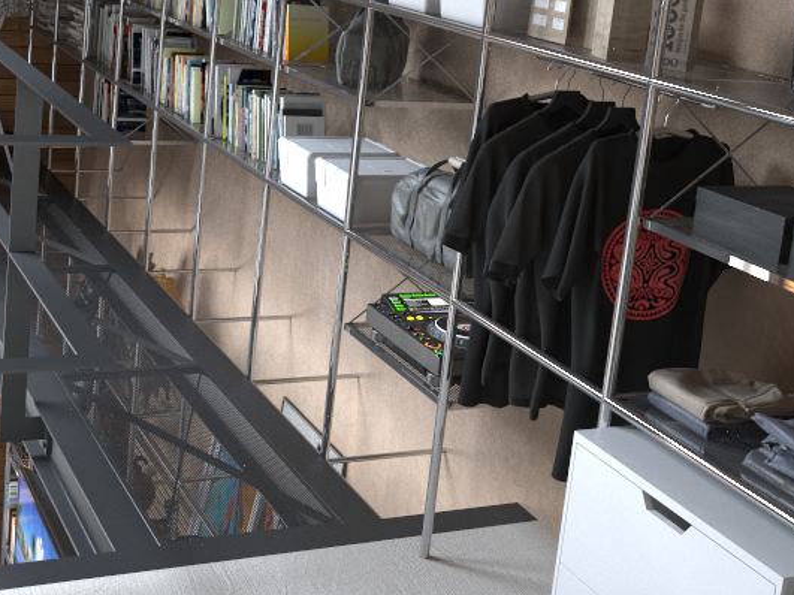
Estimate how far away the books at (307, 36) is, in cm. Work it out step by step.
Edge pixels: (307, 3), (307, 62)
True size ≈ 17.7 cm
Size in the image = 62 - 3 = 59 px
Focal length ≈ 1330 px
Depth = focal length * true size / size in the image = 1330 * 17.7 / 59 = 399.0 cm
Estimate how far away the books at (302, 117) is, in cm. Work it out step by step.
Edge pixels: (279, 114), (324, 114)
True size ≈ 13.7 cm
Size in the image = 324 - 279 = 45 px
Depth = focal length * true size / size in the image = 1330 * 13.7 / 45 = 404.9 cm
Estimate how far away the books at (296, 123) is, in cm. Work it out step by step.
Edge pixels: (321, 95), (261, 158)
True size ≈ 27.0 cm
Size in the image = sqrt((321 - 261)^2 + (158 - 95)^2) = 87 px
Depth = focal length * true size / size in the image = 1330 * 27.0 / 87 = 412.8 cm
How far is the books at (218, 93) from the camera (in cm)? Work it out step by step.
Edge pixels: (244, 64), (212, 135)
True size ≈ 26.1 cm
Size in the image = sqrt((244 - 212)^2 + (135 - 64)^2) = 78 px
Depth = focal length * true size / size in the image = 1330 * 26.1 / 78 = 445.0 cm
